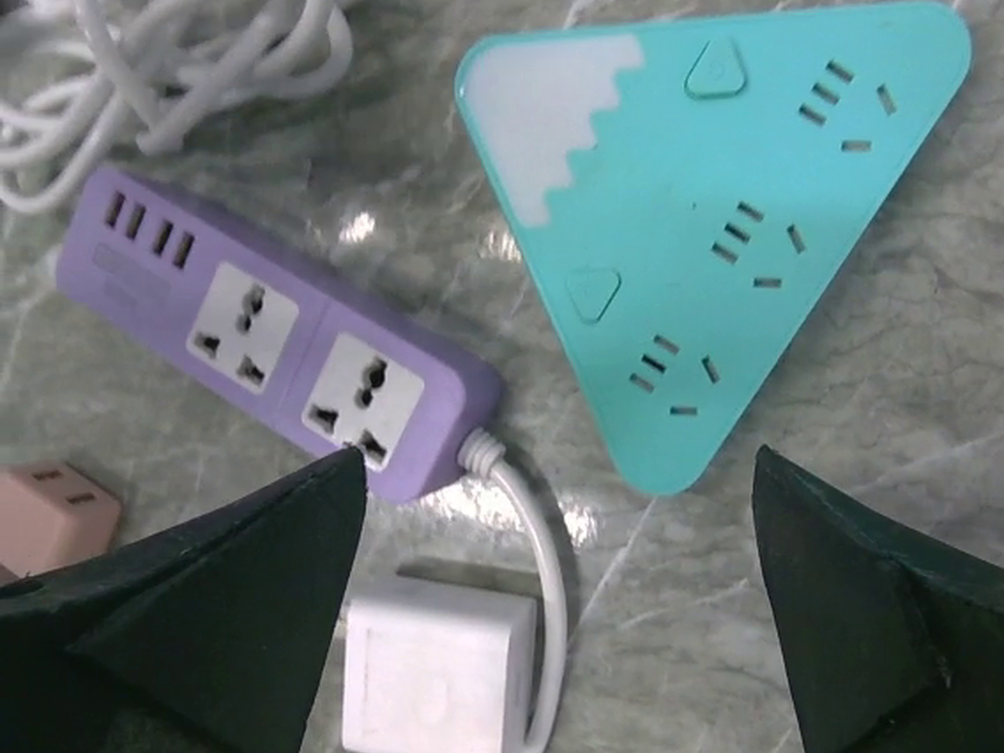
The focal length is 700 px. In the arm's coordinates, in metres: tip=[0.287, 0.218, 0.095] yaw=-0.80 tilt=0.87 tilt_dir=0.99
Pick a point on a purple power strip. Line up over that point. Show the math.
Purple power strip: at (285, 354)
Going straight down, the gripper lands at: (606, 442)
Error right in the image ≈ -0.106 m
Error up in the image ≈ 0.025 m
Image right, in the arm's axes = (cos(yaw), sin(yaw)) = (cos(-0.80), sin(-0.80)) = (0.697, -0.717)
Image up, in the arm's axes = (-sin(yaw), cos(yaw)) = (0.717, 0.697)
Move = error right × image right + error up × image up = -0.106 × (0.697, -0.717) + 0.025 × (0.717, 0.697) = (-0.056, 0.093) m
Goal = tip + move = (0.287, 0.218) + (-0.056, 0.093) = (0.231, 0.311) m
Length of the move = √((-0.056)² + 0.093²) = 0.109 m
Already lined up (within 0.02 m)? 0.109 ≥ 0.02, so no
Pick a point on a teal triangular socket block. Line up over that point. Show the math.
Teal triangular socket block: at (743, 228)
Going straight down, the gripper lands at: (606, 442)
Error right in the image ≈ 0.037 m
Error up in the image ≈ 0.058 m
Image right, in the arm's axes = (cos(yaw), sin(yaw)) = (cos(-0.80), sin(-0.80)) = (0.697, -0.717)
Image up, in the arm's axes = (-sin(yaw), cos(yaw)) = (0.717, 0.697)
Move = error right × image right + error up × image up = 0.037 × (0.697, -0.717) + 0.058 × (0.717, 0.697) = (0.067, 0.014) m
Goal = tip + move = (0.287, 0.218) + (0.067, 0.014) = (0.354, 0.232) m
Length of the move = √(0.067² + 0.014²) = 0.068 m
Already lined up (within 0.02 m)? 0.068 ≥ 0.02, so no
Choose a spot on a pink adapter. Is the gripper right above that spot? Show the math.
Pink adapter: at (53, 502)
Going straight down, the gripper lands at: (606, 442)
Error right in the image ≈ -0.212 m
Error up in the image ≈ -0.031 m
Image right, in the arm's axes = (cos(yaw), sin(yaw)) = (cos(-0.80), sin(-0.80)) = (0.697, -0.717)
Image up, in the arm's axes = (-sin(yaw), cos(yaw)) = (0.717, 0.697)
Move = error right × image right + error up × image up = -0.212 × (0.697, -0.717) + (-0.031) × (0.717, 0.697) = (-0.170, 0.130) m
Goal = tip + move = (0.287, 0.218) + (-0.170, 0.130) = (0.117, 0.348) m
Length of the move = √((-0.170)² + 0.130²) = 0.214 m
Lined up (within 0.02 m)? 0.214 ≥ 0.02, so no
